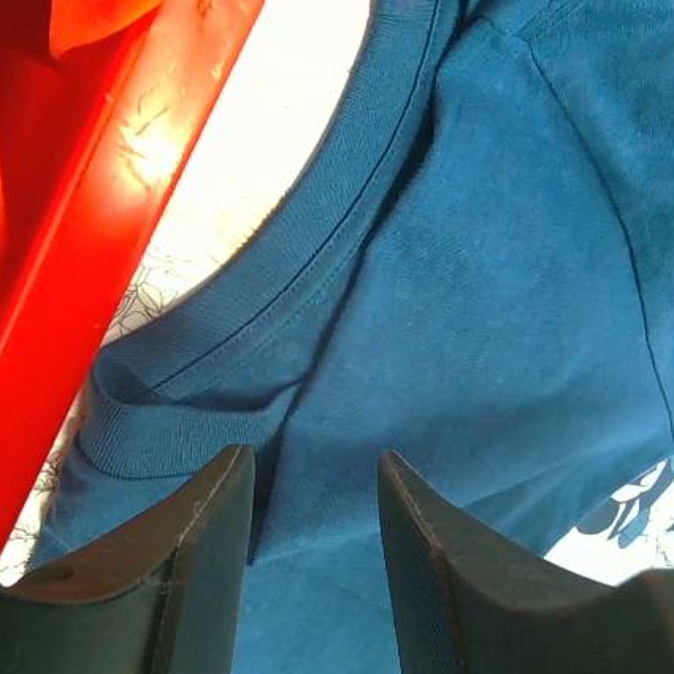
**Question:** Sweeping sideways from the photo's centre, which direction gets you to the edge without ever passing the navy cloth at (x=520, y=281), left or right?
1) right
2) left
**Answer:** 2) left

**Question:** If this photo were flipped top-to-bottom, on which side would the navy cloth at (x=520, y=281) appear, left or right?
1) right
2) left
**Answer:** 1) right

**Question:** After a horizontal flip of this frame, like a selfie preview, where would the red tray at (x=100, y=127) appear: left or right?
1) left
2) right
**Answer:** 2) right

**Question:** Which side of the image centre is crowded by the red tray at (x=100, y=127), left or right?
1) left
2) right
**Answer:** 1) left

